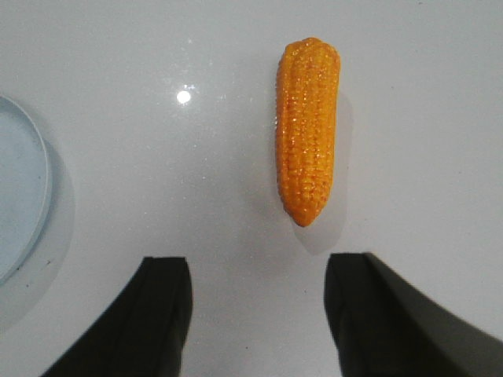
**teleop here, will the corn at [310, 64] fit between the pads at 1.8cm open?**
no

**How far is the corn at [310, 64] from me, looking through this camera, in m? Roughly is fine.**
About 0.26m from the camera.

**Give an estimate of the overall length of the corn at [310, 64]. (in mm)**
Approximately 131mm.

